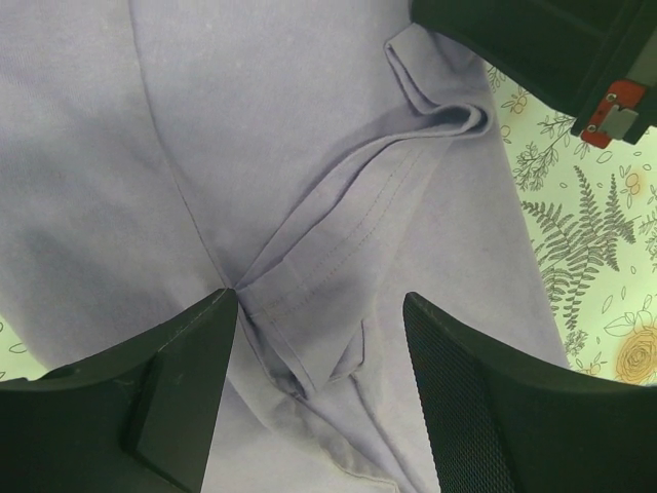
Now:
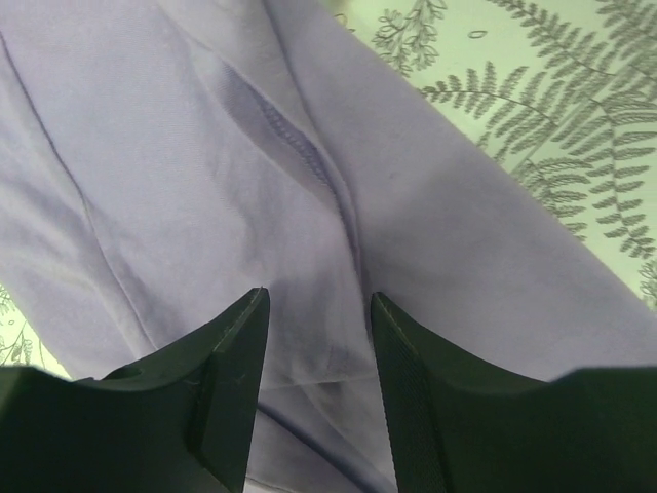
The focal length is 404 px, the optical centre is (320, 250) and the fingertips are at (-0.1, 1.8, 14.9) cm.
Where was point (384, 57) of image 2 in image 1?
[517, 171]
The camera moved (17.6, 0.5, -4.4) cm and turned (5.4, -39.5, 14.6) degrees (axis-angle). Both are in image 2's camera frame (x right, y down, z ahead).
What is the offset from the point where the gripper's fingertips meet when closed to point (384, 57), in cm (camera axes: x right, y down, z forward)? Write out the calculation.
Match in image 1: (517, 171)
Lens distortion: small
With the camera's turn undone = (517, 171) rotated by (-5.4, 39.5, -14.6) degrees = (1095, -4)
Shift in x = 1095 - 384 = 711 px
Pixels from centre = 1095 - 320 = 775 px
Depth = (focal length * move right - pixels from centre * move ahead) / shift = (404 * 17.6 - 775 * (-4.4)) / 711 = (7110.4 - (-3410)) / 711 = 10520.4 / 711 = 14.8 cm
Right of the camera = (x - centre x) * depth / focal length = (384 - 320) * 14.8 / 404 = 2.3 cm
Down from the camera = (y - centre y) * depth / focal length = (57 - 250) * 14.8 / 404 = -7.1 cm
From the fingertips = (right, down, depth) - fingertips = (2.3, -7.1, 14.8) - (-0.1, 1.8, 14.9) = (2.4, -8.9, -0.1) cm
Between the fingers? no
